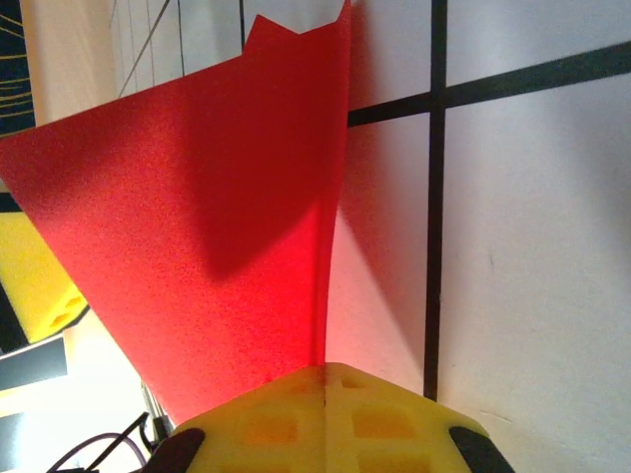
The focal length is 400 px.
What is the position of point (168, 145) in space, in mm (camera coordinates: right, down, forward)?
(-41, -25, 109)

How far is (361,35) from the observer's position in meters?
0.10

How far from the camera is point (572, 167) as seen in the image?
0.06m

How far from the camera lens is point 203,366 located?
0.12 m

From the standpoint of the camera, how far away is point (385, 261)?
0.314 ft

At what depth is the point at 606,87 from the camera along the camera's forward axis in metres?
0.05

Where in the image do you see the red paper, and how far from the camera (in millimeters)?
(215, 236), 111 millimeters

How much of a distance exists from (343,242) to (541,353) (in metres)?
0.06

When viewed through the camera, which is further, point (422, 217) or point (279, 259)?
point (279, 259)

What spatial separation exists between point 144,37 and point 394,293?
34.9cm

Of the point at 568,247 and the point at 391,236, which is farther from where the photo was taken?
the point at 391,236

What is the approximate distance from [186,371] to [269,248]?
5.0 cm

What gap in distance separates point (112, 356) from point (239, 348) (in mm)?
677

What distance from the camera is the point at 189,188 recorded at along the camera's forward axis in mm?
110

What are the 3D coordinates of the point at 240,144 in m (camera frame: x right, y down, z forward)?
(-0.020, -0.025, 0.105)

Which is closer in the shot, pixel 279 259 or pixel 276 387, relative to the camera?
pixel 276 387

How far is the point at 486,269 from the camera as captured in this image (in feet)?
0.23

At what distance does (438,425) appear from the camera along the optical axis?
0.205ft
